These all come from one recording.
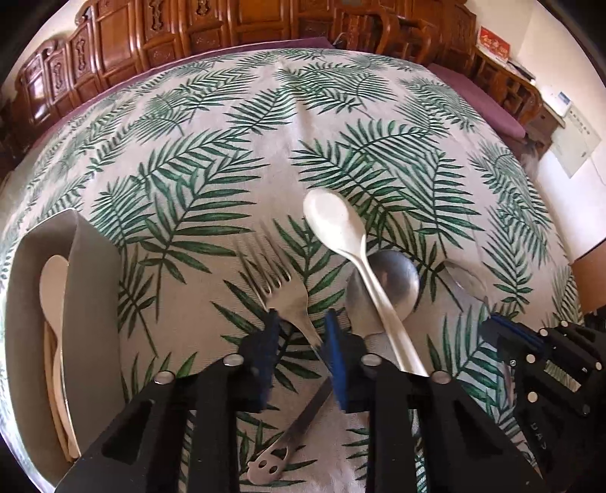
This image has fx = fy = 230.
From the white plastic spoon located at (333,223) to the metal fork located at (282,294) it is 5.3 centimeters.
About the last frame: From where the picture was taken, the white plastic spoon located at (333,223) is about 14.3 centimeters away.
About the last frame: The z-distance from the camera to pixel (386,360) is 7.5 centimeters.
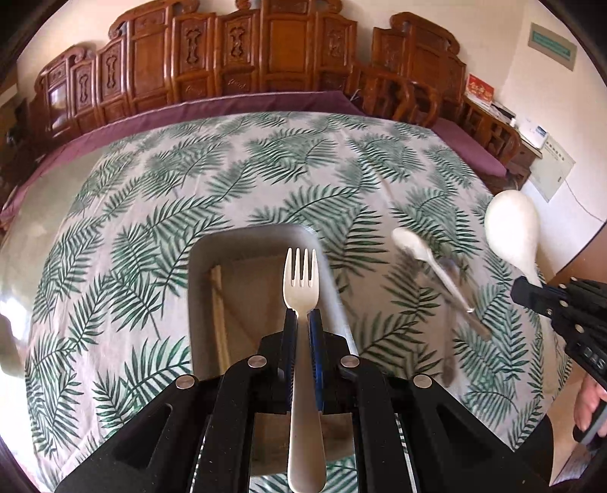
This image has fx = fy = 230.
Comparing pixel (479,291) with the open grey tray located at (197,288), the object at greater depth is pixel (479,291).
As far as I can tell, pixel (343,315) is 17.6 centimeters from the camera.
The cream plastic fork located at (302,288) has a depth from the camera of 15.4 centimeters.
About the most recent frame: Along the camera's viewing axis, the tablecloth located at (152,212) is 29.3 centimeters out.
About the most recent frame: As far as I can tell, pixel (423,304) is 24.8 centimeters from the camera.
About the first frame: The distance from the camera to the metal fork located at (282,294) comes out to 13.7 centimeters.
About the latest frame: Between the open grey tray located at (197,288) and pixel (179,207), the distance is 16.7 centimeters.
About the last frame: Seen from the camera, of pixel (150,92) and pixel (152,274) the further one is pixel (150,92).
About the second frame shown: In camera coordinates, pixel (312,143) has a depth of 43.5 centimeters.
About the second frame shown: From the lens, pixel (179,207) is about 30.2 centimeters away.
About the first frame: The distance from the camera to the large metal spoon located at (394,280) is 13.0 centimeters.
